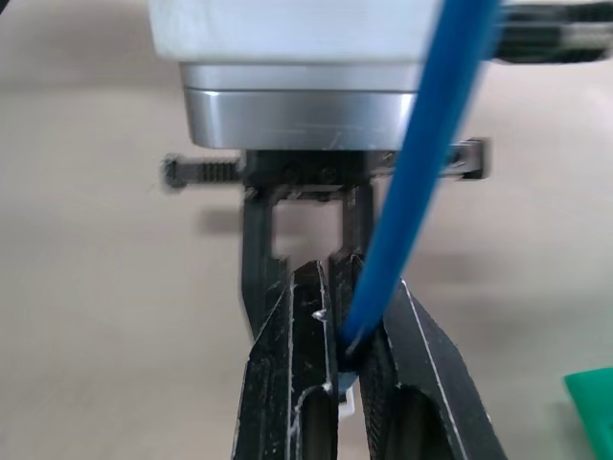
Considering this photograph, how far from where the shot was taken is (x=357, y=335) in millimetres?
67

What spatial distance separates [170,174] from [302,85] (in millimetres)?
65

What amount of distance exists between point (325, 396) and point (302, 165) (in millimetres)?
68

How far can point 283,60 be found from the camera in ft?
0.245

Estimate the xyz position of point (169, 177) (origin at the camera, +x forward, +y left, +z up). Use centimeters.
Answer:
(12.6, 4.4, 1.7)

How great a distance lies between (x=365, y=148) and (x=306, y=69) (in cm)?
2.3

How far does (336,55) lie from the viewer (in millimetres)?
74

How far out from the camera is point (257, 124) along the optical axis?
0.276 ft

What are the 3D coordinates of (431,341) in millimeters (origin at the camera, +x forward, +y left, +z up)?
(65, -22, -19)

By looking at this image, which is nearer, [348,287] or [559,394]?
[348,287]

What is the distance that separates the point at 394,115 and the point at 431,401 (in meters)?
0.059

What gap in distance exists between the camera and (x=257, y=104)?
3.22 inches

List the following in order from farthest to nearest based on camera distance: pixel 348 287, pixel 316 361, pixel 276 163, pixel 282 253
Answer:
pixel 282 253, pixel 276 163, pixel 348 287, pixel 316 361

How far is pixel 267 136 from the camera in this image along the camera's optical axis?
86 millimetres

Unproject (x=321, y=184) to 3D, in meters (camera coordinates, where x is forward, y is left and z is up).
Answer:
(0.113, -0.006, 0.014)

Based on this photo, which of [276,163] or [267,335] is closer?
[267,335]

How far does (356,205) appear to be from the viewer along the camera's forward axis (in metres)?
0.126

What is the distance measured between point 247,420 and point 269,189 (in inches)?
2.93

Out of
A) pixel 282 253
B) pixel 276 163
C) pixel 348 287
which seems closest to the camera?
pixel 348 287

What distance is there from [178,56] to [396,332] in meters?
0.067

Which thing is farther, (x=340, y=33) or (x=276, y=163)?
(x=276, y=163)

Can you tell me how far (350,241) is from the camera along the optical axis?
12.8cm

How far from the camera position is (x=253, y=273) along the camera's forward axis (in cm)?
12.1
